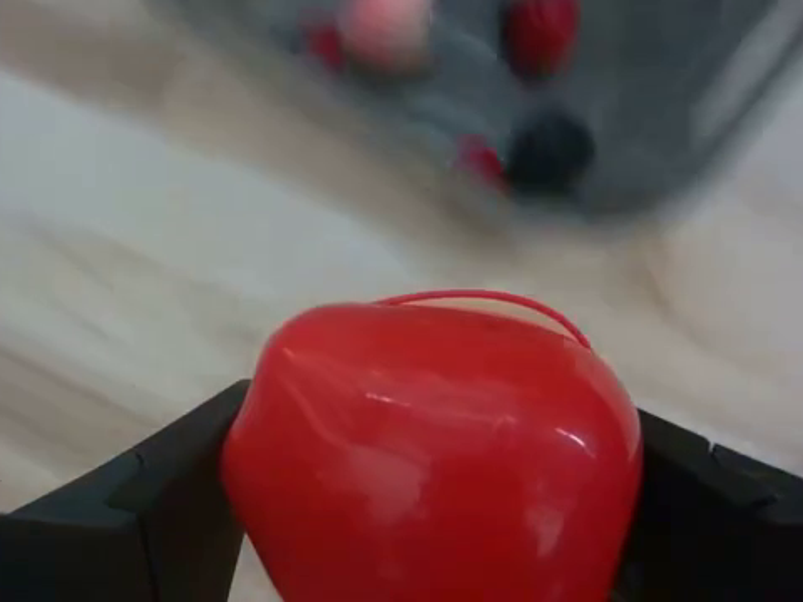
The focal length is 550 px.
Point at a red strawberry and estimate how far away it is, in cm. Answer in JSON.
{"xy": [534, 59], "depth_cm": 18.1}
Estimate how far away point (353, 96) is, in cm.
19.1
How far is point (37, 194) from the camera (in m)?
0.20
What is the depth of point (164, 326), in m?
0.20
